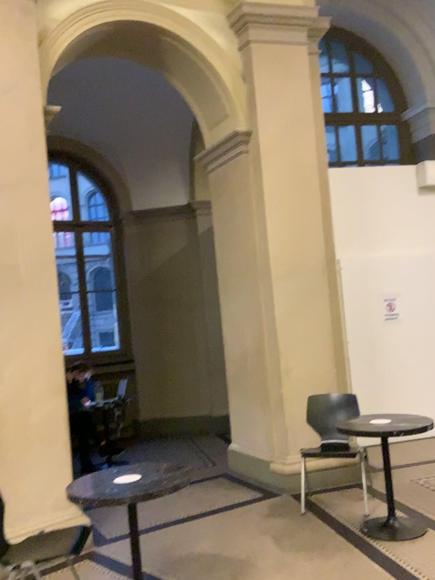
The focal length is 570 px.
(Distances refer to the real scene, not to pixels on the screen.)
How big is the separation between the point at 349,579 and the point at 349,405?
5.40 feet

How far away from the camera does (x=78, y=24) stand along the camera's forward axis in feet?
14.5

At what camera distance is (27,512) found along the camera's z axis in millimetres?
3797

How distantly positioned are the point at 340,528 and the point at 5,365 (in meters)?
2.50

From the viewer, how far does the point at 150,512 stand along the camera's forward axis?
14.5 feet

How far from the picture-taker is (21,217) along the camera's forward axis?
13.0ft

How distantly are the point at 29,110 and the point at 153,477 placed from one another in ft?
8.94

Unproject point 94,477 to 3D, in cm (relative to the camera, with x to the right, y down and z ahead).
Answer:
(-63, 96, 290)

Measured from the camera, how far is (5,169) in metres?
3.94

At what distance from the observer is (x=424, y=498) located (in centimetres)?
419

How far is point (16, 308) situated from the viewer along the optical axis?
3.90 metres

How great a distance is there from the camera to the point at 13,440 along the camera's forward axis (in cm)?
381

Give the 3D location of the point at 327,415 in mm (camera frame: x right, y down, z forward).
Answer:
(875, 1002, 4506)

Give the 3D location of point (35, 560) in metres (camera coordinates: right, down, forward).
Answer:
(-1.17, 1.74, 3.64)

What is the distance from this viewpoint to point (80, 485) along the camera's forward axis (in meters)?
2.85

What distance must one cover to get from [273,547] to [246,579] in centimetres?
44
